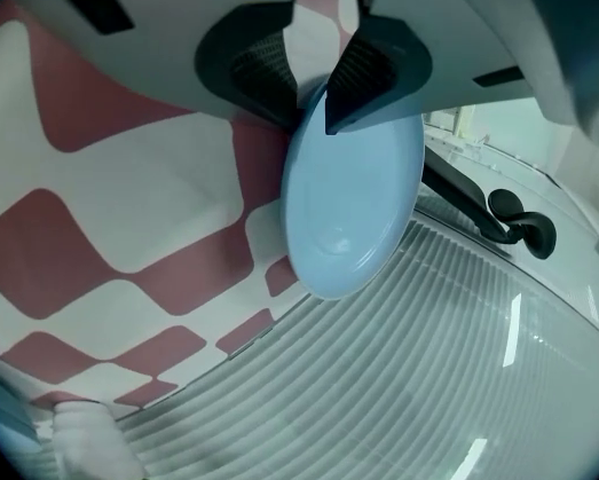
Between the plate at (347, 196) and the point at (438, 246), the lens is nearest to the plate at (347, 196).
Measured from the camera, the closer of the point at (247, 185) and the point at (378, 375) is the point at (247, 185).
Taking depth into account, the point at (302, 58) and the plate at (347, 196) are 12.5 cm apart.
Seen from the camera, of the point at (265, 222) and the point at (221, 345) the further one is the point at (221, 345).
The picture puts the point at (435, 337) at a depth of 25.1 cm.
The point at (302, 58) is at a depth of 7.6 cm.
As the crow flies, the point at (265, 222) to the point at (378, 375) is 29.4 cm.
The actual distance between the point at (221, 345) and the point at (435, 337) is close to 35.8 cm.
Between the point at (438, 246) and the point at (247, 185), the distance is 51.0 cm.
